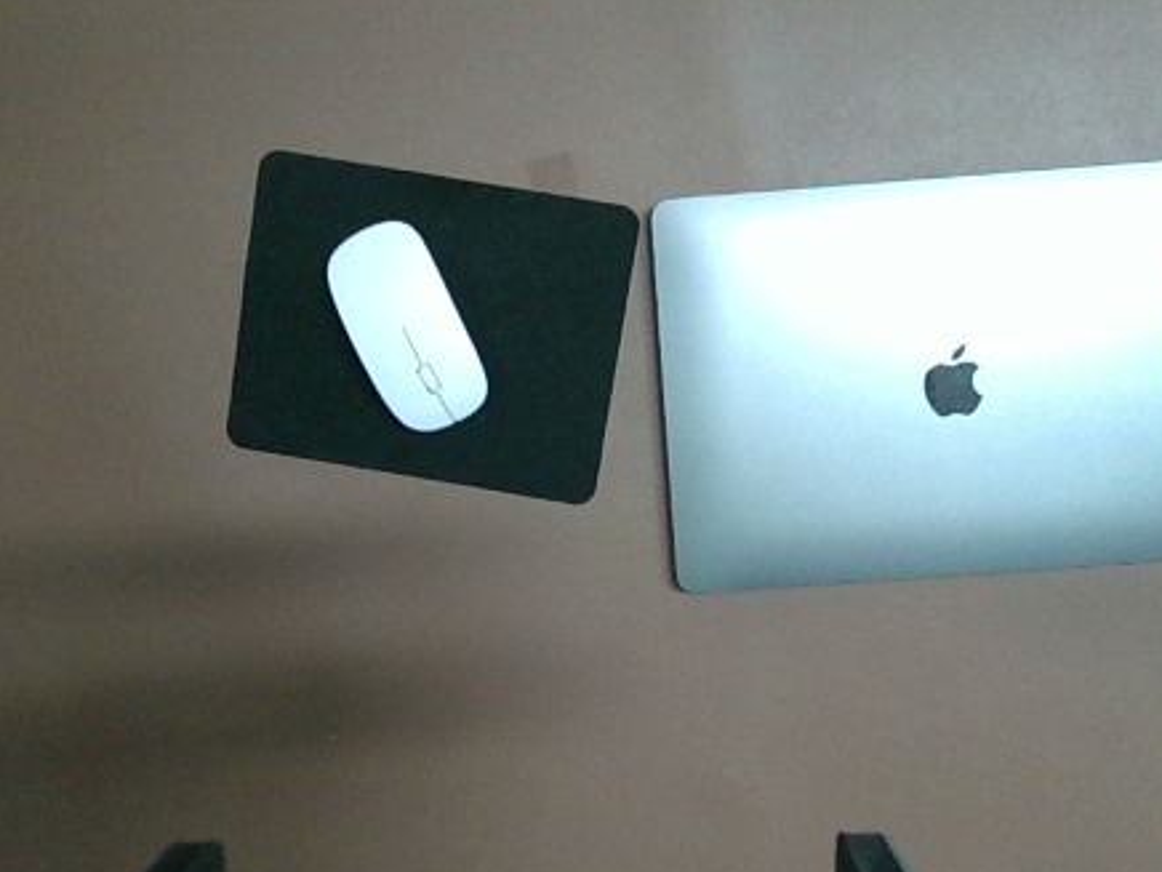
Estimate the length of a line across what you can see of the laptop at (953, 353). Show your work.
Actual span ≈ 21.0 cm
Edge pixels: (941, 179), (969, 573)
Span in the image = √((969 − 941)² + (573 − 179)²) = 395 px
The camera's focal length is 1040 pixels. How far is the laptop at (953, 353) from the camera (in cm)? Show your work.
Distance from the camera = focal length × actual span ÷ span in the image = 1040 × 21.0 ÷ 395 = 55.3 cm
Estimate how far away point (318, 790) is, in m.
0.59
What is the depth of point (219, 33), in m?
0.54
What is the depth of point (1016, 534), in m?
0.56
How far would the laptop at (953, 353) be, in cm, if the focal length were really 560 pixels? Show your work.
Distance from the camera = focal length × actual span ÷ span in the image = 560 × 21.0 ÷ 395 = 29.8 cm
